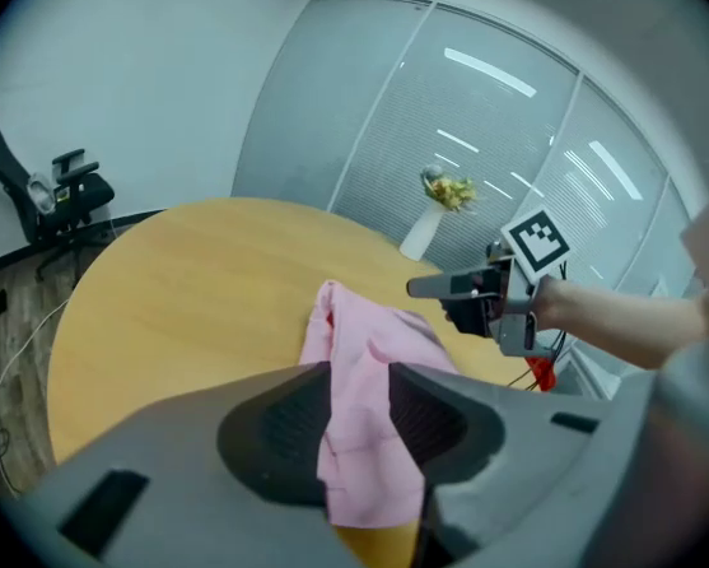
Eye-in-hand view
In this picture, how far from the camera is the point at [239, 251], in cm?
It's about 31.6 cm away.

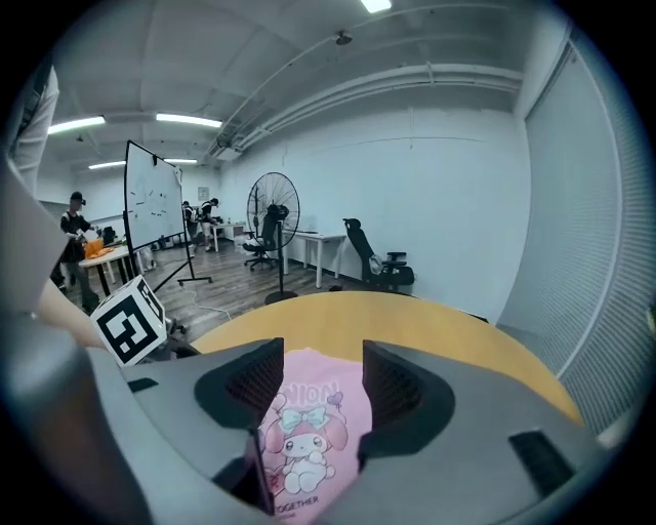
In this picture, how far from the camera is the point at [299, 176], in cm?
It's about 264.5 cm away.

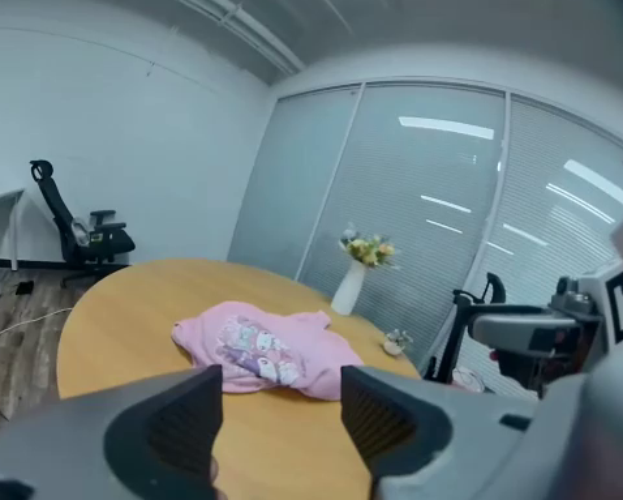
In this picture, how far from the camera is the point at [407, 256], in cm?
It's about 118.3 cm away.

